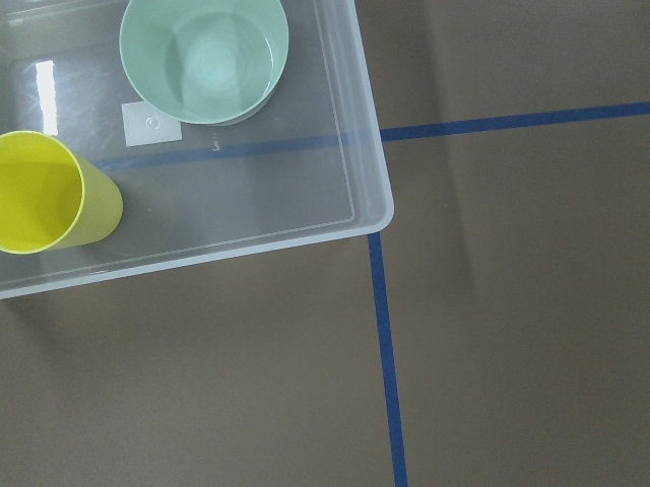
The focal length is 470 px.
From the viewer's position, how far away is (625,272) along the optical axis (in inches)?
14.60

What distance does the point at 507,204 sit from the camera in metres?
0.373

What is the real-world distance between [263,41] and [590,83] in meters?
0.263

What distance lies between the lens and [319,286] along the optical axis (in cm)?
37.2

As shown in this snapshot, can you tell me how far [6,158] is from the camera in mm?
311

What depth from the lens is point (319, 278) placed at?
37.2cm

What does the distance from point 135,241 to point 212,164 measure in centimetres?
8.6

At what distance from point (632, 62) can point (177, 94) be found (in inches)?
14.35

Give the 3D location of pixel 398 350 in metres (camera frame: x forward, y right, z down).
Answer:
(0.370, 0.057, 0.082)

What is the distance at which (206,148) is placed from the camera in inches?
14.77

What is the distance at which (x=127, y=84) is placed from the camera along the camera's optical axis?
37.8cm

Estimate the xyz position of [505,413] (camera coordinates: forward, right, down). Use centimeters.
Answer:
(36.8, 14.0, 13.1)

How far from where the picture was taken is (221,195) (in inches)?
14.72

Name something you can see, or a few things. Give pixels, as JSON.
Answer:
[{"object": "box", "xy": [368, 152]}]

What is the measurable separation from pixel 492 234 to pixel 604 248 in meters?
0.089
